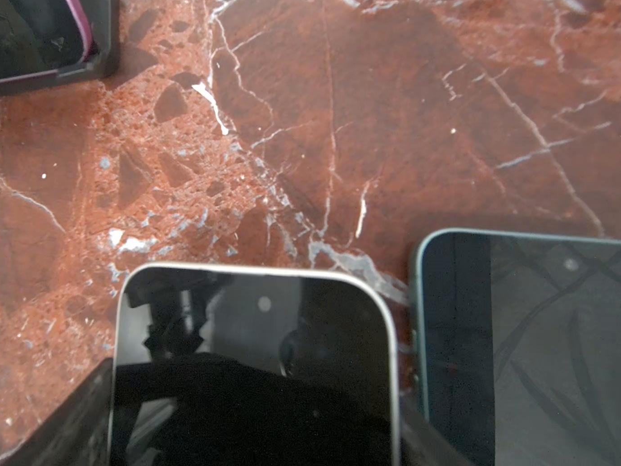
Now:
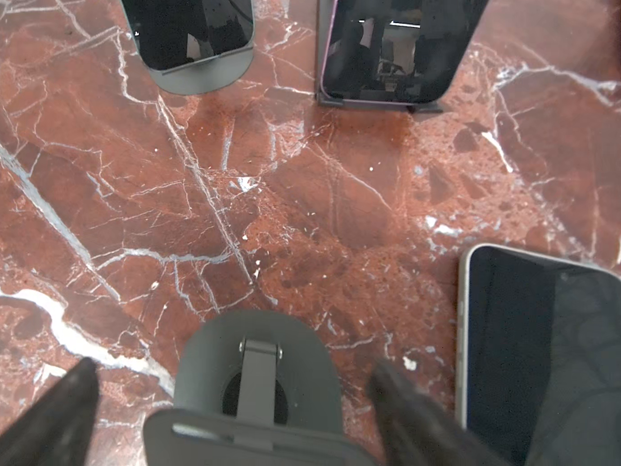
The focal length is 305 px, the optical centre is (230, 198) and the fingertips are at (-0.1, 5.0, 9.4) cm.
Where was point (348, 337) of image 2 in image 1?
out of view
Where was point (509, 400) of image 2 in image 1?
out of view
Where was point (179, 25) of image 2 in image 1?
out of view
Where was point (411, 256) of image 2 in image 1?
[85, 298]
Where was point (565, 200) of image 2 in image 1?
[294, 159]
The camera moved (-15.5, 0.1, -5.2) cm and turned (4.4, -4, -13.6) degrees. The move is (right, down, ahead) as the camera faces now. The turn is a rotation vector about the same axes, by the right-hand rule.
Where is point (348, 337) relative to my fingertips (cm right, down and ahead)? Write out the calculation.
In image 1: out of view, so can't triangulate
Estimated depth ≈ 15.7 cm
Right of the camera ≈ 6.1 cm
Down from the camera ≈ 6.7 cm
From the fingertips = (right, down, depth) − fingertips = (6.1, 6.7, 15.7) − (-0.1, 5.0, 9.4) = (6.2, 1.7, 6.3) cm
Between the fingers? no
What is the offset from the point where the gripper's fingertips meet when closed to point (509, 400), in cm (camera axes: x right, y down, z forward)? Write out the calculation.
In image 1: out of view, so can't triangulate
Estimated depth ≈ 13.7 cm
Right of the camera ≈ 12.6 cm
Down from the camera ≈ 8.5 cm
From the fingertips = (right, down, depth) − fingertips = (12.6, 8.5, 13.7) − (-0.1, 5.0, 9.4) = (12.7, 3.5, 4.3) cm
Between the fingers? no
